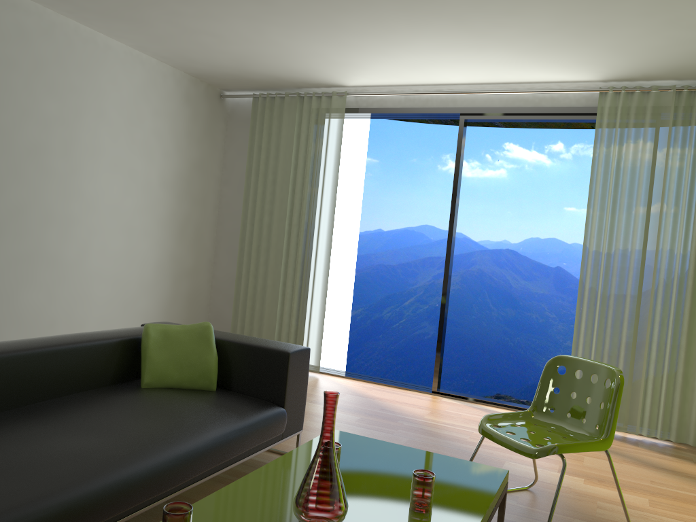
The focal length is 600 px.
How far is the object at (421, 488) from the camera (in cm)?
200.0
